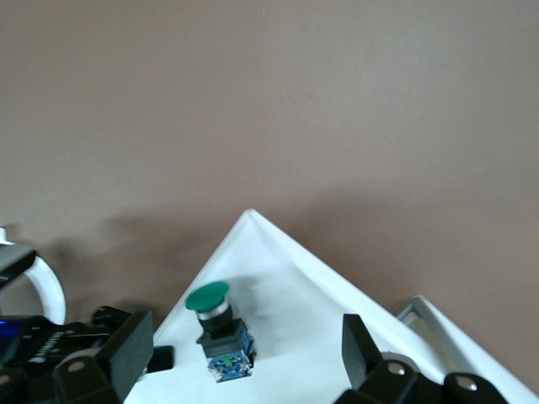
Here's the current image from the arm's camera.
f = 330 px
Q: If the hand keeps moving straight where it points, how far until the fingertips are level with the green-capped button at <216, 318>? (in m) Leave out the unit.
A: 0.092
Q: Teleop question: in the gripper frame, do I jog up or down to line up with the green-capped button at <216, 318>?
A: down
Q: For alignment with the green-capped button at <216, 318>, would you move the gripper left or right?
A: left
